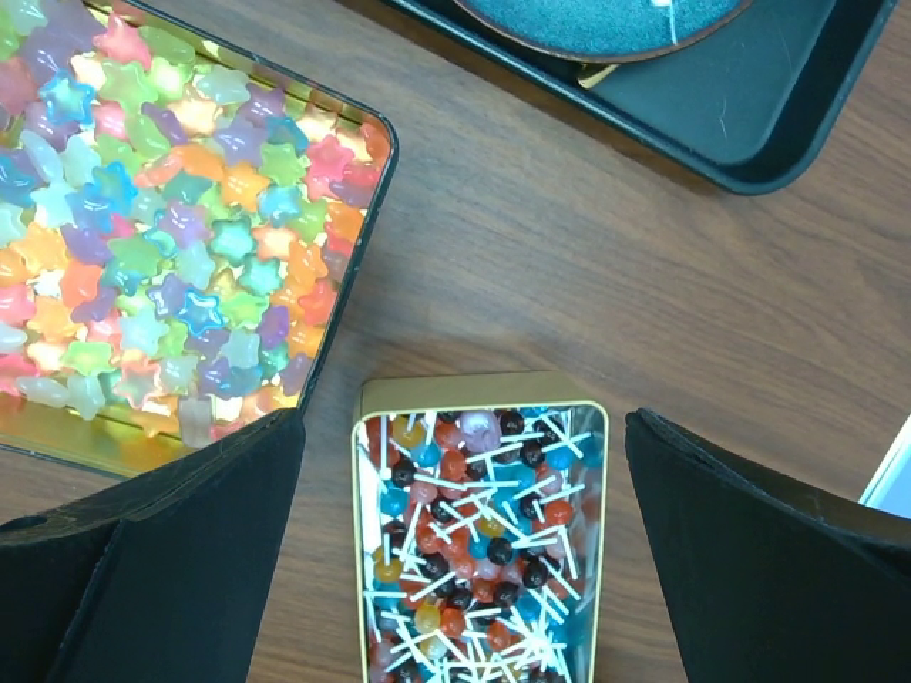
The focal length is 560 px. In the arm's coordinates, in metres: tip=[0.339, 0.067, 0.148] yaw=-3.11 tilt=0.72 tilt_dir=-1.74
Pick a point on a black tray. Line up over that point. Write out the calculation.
Black tray: at (742, 106)
Going straight down, the gripper lands at: (417, 338)
Gap right in the picture ≈ 0.166 m
Gap up in the picture ≈ 0.117 m
Picture right, in the arm's axes = (cos(yaw), sin(yaw)) = (cos(-3.11), sin(-3.11)) = (-1.000, -0.032)
Picture up, in the arm's axes = (-sin(yaw), cos(yaw)) = (0.032, -1.000)
Move = gap right * picture right + gap up * picture up = 0.166 * (-1.000, -0.032) + 0.117 * (0.032, -1.000) = (-0.162, -0.122) m
Goal = tip + move = (0.339, 0.067) + (-0.162, -0.122) = (0.177, -0.055) m
Length of the move = sqrt((-0.162)^2 + (-0.122)^2) = 0.203 m
Lined up before the move (within 0.02 m)? 0.203 >= 0.02, so no
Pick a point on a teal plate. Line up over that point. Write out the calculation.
Teal plate: at (605, 32)
Going straight down, the gripper lands at: (417, 338)
Gap right in the picture ≈ 0.081 m
Gap up in the picture ≈ 0.138 m
Picture right, in the arm's axes = (cos(yaw), sin(yaw)) = (cos(-3.11), sin(-3.11)) = (-1.000, -0.032)
Picture up, in the arm's axes = (-sin(yaw), cos(yaw)) = (0.032, -1.000)
Move = gap right * picture right + gap up * picture up = 0.081 * (-1.000, -0.032) + 0.138 * (0.032, -1.000) = (-0.077, -0.141) m
Goal = tip + move = (0.339, 0.067) + (-0.077, -0.141) = (0.262, -0.074) m
Length of the move = sqrt((-0.077)^2 + (-0.141)^2) = 0.161 m
Lined up before the move (within 0.02 m)? 0.161 >= 0.02, so no
